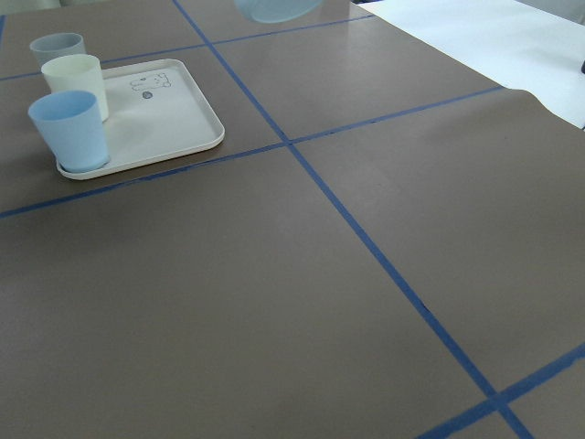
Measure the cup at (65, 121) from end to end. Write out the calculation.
True size ≈ 10.0 cm
Opposite edges: (59, 92), (77, 172)
Size in pixels = √((77 − 59)² + (172 − 92)²) = 82 px
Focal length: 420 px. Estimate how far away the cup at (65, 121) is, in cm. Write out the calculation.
Depth = focal length × true size ÷ size in pixels = 420 × 10.0 ÷ 82 = 51.2 cm
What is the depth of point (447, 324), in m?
0.377
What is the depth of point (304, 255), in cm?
43.8
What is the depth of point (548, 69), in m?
0.985
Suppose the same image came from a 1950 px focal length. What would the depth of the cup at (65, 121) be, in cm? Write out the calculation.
Depth = focal length × true size ÷ size in pixels = 1950 × 10.0 ÷ 82 = 237.8 cm
